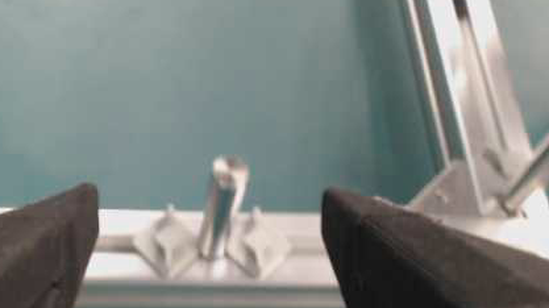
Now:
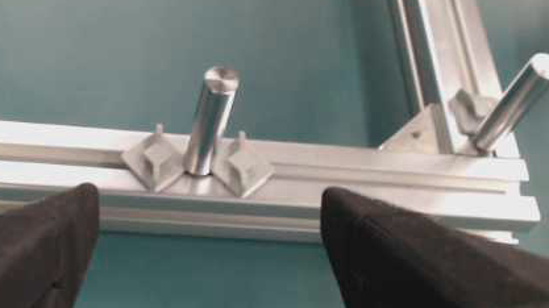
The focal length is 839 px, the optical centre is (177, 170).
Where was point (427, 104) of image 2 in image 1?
[452, 160]
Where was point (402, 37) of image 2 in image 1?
[424, 85]
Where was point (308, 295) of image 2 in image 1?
out of view
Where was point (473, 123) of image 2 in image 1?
[501, 182]
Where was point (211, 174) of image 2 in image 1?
[226, 256]
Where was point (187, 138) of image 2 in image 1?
[200, 218]
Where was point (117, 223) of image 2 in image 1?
[131, 307]
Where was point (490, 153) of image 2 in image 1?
[520, 214]
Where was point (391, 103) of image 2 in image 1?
[415, 156]
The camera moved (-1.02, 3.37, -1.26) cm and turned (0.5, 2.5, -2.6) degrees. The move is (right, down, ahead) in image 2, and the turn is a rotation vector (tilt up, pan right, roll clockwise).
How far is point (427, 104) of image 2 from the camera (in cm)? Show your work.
Same point in image 1: (452, 160)
Lens distortion: small
Corrected for the turn = (452, 160) rotated by (-0.5, -2.5, 2.6) degrees = (412, 179)
Disparity in y = 179 − 104 = 75 px
Pixels from centre = 179 − 170 = 9 px
Depth = (focal length × move down − pixels from centre × move ahead) / disparity = (839 × 3.37 − 9 × (-1.26)) / 75 = (2827.43 − (-11.34)) / 75 = 2838.77 / 75 = 37.9 cm
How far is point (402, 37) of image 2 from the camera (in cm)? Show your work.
Same point in image 1: (424, 85)
Lens distortion: small
Corrected for the turn = (424, 85) rotated by (-0.5, -2.5, 2.6) degrees = (388, 104)
Disparity in y = 104 − 37 = 67 px
Pixels from centre = 104 − 170 = -66 px
Depth = (focal length × move down − pixels from centre × move ahead) / disparity = (839 × 3.37 − (-66) × (-1.26)) / 67 = (2827.43 − 83.16) / 67 = 2744.27 / 67 = 41.0 cm
